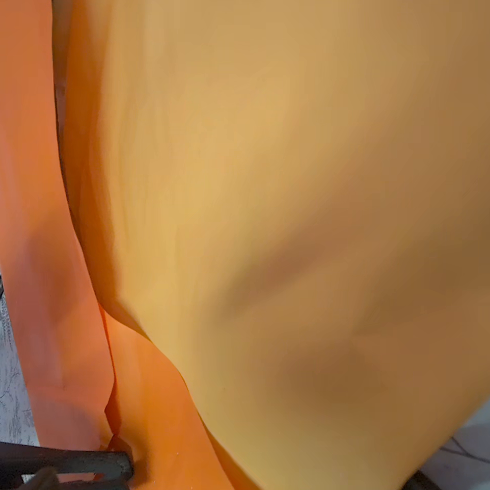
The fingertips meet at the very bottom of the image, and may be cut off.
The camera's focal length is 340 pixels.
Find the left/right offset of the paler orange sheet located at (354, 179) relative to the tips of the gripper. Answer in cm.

3.8 centimeters to the right

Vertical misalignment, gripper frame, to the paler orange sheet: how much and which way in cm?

7.0 centimeters up

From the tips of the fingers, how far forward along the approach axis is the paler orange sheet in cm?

approx. 4.1 centimeters

